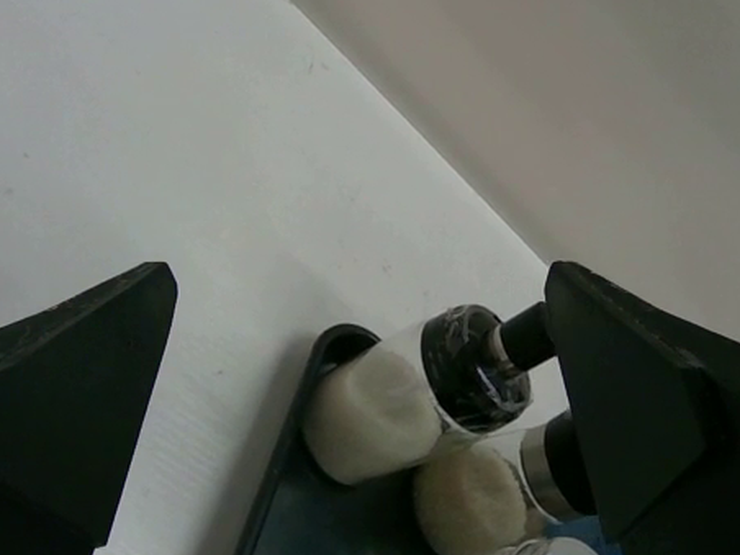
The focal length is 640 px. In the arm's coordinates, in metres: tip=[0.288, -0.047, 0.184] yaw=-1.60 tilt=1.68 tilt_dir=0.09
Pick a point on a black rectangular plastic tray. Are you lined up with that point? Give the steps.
Black rectangular plastic tray: pixel (318, 532)
Where the gripper would land if lowered vertically: (20, 497)
Error right in the picture ≈ 0.139 m
Error up in the picture ≈ 0.026 m (measured parallel to the ground, though from here the point appears below the landing spot)
Picture right, in the arm's axes = (cos(yaw), sin(yaw)) = (cos(-1.60), sin(-1.60)) = (-0.029, -1.000)
Picture up, in the arm's axes = (-sin(yaw), cos(yaw)) = (1.000, -0.029)
Move = error right × picture right + error up × picture up = 0.139 × (-0.029, -1.000) + 0.026 × (1.000, -0.029) = (0.022, -0.140) m
New position = tip + move = (0.288, -0.047) + (0.022, -0.140) = (0.310, -0.187) m
Length of the move = √(0.022² + (-0.140)²) = 0.142 m
Lined up (within 0.02 m)? 0.142 ≥ 0.02, so no
